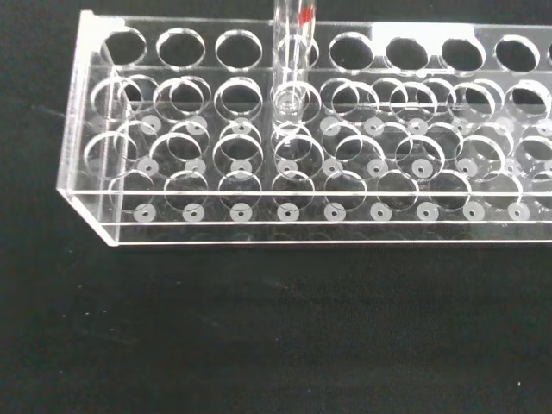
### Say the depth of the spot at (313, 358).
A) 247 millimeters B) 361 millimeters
A) 247 millimeters

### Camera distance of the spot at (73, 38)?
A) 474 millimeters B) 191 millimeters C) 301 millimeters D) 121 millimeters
C) 301 millimeters

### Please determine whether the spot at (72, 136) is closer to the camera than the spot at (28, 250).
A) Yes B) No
A) Yes

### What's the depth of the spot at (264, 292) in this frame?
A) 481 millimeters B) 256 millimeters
B) 256 millimeters

